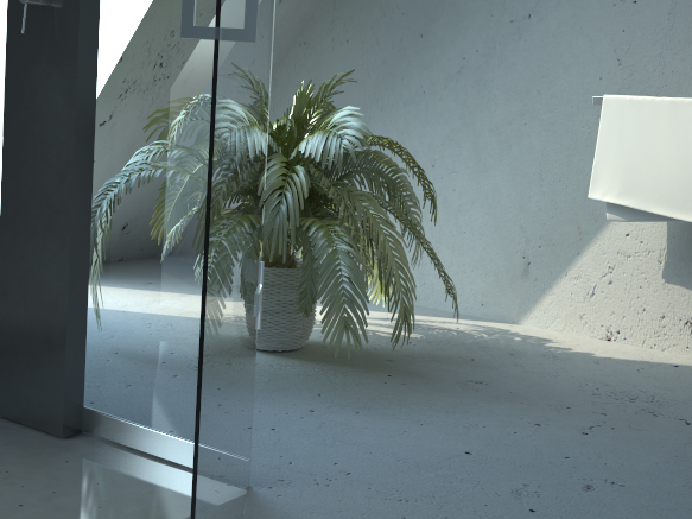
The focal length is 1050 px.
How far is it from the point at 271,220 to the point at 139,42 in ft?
2.61

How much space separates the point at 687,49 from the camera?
141 inches

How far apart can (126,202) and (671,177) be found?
192 cm

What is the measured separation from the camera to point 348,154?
11.1ft

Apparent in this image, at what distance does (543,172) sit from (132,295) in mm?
2040

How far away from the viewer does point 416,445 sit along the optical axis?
2523mm

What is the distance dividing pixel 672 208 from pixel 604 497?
145 cm

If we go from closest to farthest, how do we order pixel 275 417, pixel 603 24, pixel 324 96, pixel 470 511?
pixel 470 511, pixel 275 417, pixel 324 96, pixel 603 24

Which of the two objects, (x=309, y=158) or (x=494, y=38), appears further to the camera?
(x=494, y=38)

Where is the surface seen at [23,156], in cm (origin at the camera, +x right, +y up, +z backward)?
(-75, 24, -240)

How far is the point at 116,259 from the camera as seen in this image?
2.34 meters

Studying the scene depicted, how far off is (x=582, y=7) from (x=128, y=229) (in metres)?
2.15

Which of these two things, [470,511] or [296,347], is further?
[296,347]

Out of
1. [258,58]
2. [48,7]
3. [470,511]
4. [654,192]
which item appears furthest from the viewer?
[654,192]

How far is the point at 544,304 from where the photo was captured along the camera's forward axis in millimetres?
3968

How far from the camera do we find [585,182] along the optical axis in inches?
151

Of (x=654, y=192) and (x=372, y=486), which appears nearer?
(x=372, y=486)

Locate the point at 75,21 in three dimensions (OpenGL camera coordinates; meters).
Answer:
(-0.60, 0.52, -2.27)

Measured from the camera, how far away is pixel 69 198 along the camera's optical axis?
7.62ft

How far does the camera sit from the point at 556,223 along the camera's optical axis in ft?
12.8

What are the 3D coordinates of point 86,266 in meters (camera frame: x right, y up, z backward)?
(-0.59, -0.02, -2.38)

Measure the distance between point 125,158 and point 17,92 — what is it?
34 cm

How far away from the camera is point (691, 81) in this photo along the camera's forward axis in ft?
11.8
